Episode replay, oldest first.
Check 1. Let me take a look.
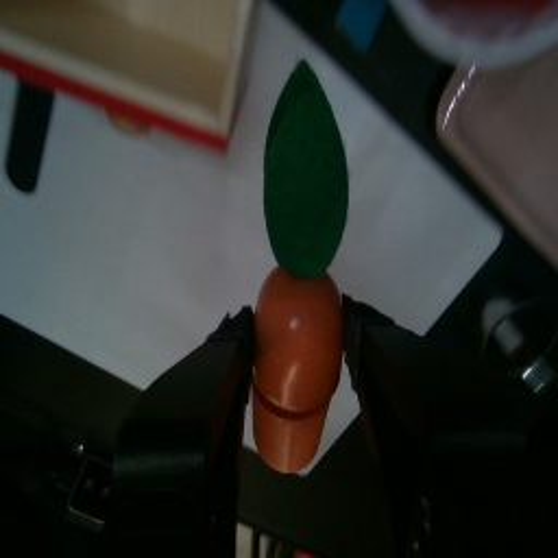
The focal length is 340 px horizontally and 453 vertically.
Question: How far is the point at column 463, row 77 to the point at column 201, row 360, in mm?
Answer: Around 211 millimeters.

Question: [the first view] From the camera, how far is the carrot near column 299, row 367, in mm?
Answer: I'd estimate 117 millimeters.

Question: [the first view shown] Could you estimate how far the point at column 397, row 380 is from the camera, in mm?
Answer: Somewhere near 88 millimeters.

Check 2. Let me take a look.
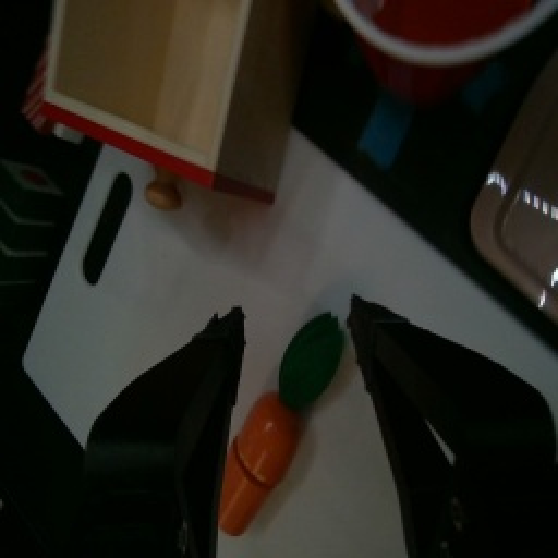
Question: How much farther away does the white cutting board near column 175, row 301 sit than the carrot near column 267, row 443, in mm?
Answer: Roughly 44 millimeters farther from the camera.

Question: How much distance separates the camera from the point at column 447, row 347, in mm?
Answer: Depth: 97 millimeters.

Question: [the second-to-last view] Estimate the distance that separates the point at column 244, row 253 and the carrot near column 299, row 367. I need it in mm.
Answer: It's about 156 millimeters.

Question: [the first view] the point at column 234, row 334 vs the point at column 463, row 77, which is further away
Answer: That would be the point at column 463, row 77.

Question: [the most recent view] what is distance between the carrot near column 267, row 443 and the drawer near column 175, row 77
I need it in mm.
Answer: My estimate is 191 millimeters.

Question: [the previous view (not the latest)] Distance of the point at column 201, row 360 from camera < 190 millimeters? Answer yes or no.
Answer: yes

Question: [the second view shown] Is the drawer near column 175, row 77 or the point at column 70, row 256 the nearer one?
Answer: It looks like the drawer near column 175, row 77 is nearer.

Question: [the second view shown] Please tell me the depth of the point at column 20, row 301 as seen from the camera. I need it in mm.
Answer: I'd estimate 305 millimeters.

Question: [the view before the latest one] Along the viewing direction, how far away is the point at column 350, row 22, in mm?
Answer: About 204 millimeters.

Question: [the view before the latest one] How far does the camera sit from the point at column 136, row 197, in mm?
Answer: Maybe 254 millimeters.

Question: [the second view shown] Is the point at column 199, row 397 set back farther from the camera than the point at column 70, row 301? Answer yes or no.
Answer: no

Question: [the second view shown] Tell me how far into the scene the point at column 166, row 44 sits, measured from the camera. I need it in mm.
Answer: Estimated at 234 millimeters.

